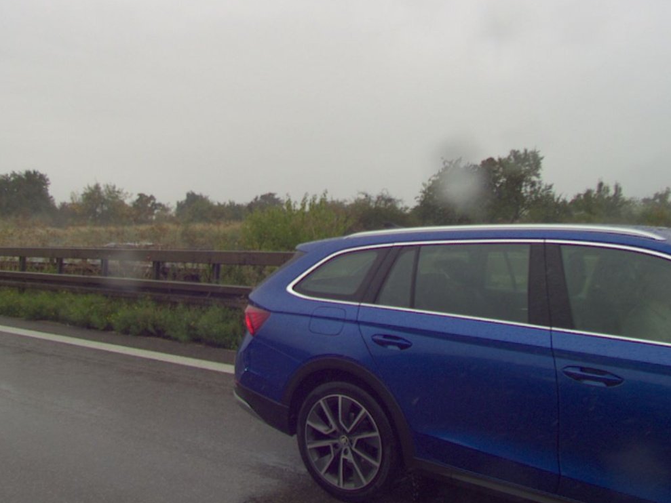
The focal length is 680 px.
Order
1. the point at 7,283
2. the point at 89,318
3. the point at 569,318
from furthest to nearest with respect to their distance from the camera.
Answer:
1. the point at 7,283
2. the point at 89,318
3. the point at 569,318

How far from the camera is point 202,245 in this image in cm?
1116

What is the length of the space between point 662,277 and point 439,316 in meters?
2.06

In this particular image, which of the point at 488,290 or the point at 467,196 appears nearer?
the point at 488,290

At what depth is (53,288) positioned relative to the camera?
36.9 ft

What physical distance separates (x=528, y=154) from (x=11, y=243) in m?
64.7

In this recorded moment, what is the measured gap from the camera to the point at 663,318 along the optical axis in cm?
280

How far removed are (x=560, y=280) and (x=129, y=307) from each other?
25.9ft

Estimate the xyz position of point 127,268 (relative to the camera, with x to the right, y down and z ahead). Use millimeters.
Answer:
(-4048, 338, 12805)

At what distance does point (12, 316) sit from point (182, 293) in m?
4.11

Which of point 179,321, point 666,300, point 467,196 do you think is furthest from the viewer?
point 467,196

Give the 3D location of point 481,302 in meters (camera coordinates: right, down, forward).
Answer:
(0.70, 0.24, 3.44)

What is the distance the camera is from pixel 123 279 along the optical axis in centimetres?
1170

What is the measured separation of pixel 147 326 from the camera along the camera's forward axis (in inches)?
368

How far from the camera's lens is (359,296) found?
4331 mm

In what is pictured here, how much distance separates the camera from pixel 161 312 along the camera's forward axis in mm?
9678

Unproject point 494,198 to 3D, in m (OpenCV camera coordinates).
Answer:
(16.80, -5.60, 74.94)

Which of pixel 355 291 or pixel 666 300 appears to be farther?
pixel 355 291

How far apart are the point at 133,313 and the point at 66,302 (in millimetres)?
1919

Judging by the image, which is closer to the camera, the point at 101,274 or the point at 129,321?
the point at 129,321

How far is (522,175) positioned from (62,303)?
64.0m

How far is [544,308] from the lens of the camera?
374cm

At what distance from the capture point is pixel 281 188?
35.2ft
